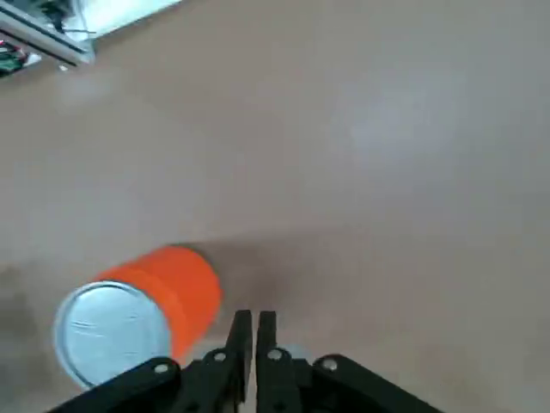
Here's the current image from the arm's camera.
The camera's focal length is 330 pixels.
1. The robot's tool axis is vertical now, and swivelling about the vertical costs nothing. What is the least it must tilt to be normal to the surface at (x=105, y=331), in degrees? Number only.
1
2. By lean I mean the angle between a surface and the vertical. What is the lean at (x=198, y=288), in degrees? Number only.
0
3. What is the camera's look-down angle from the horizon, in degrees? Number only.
80
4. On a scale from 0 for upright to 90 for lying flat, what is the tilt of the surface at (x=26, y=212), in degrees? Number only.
90
